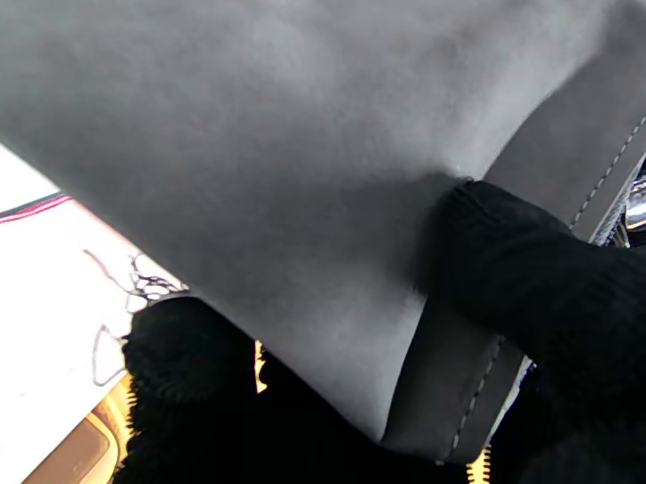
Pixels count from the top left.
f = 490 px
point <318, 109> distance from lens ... 9.9 centimeters.
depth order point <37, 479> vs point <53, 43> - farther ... Point <37, 479>.
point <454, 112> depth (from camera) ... 10.7 centimeters.
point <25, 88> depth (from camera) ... 9.2 centimeters.
